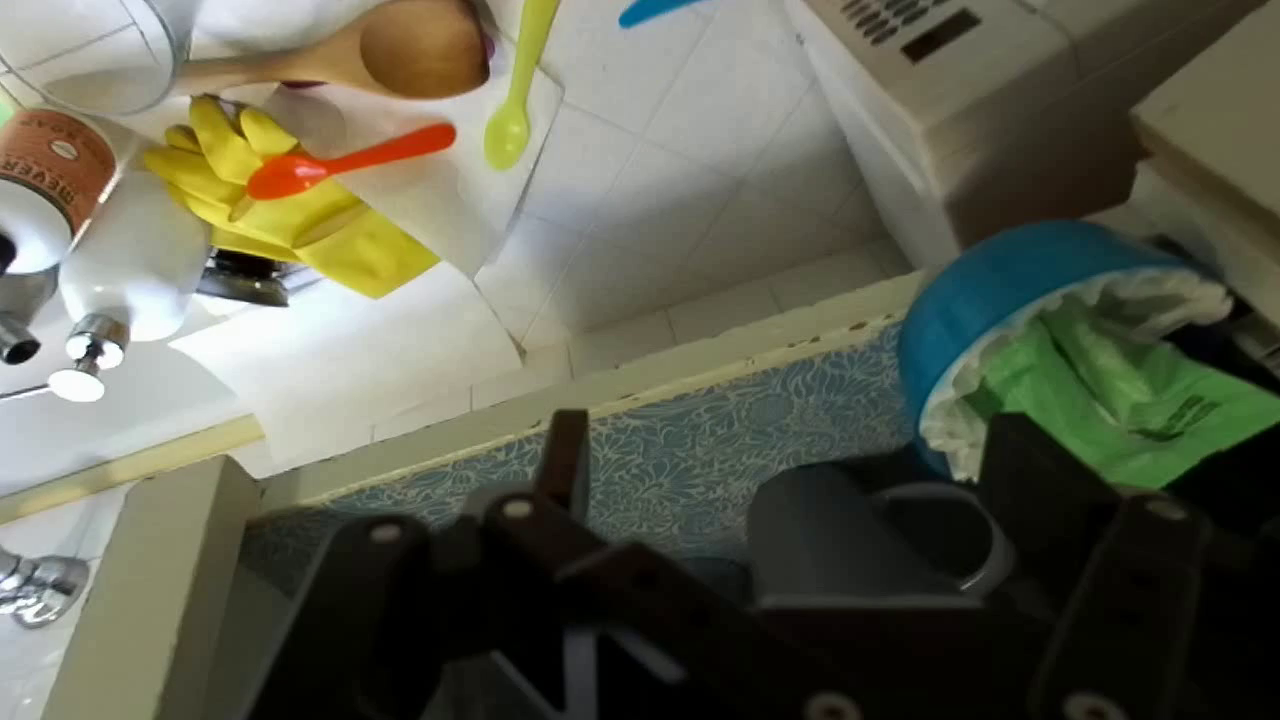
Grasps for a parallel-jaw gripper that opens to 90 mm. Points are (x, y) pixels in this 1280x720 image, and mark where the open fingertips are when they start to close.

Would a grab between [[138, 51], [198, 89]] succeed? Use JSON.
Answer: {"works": true}

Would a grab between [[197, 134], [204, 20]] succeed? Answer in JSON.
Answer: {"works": false, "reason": "slips"}

